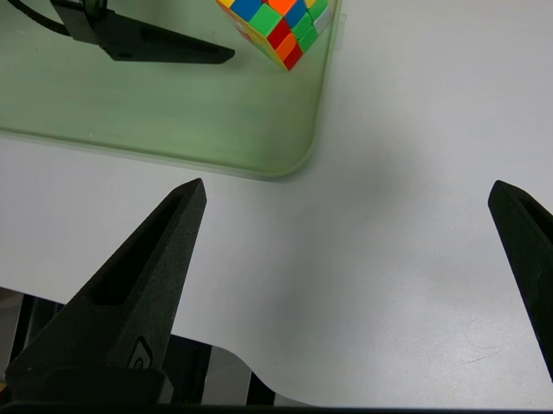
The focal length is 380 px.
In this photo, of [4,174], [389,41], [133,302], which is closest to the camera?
[133,302]

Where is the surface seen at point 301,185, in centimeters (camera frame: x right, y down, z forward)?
(2.1, -1.7, 29.8)

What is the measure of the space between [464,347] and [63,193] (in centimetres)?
36.6

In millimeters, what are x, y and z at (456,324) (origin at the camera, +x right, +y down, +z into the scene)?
(130, 85, 256)

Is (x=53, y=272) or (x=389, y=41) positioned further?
(x=53, y=272)

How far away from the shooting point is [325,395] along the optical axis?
0.921 ft

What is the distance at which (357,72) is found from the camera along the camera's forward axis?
0.955 ft

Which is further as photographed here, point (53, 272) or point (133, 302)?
point (53, 272)

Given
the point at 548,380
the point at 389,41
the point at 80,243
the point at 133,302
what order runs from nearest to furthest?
the point at 133,302
the point at 548,380
the point at 389,41
the point at 80,243

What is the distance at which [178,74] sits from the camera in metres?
0.34

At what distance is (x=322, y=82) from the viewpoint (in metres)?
0.29

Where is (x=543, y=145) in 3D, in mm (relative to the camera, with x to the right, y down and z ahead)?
(190, -44, 248)

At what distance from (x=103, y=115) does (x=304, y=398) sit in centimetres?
29.9

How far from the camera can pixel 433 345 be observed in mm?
260

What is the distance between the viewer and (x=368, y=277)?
27.7 cm

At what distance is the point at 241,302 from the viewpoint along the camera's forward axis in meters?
0.31

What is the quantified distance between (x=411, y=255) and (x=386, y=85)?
13.2 cm

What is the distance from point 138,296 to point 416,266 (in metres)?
0.23

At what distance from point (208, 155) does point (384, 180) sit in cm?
14.7

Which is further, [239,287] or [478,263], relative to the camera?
[239,287]

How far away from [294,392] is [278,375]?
0.02 m

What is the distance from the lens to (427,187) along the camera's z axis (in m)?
0.27

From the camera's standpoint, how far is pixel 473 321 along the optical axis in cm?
25.3
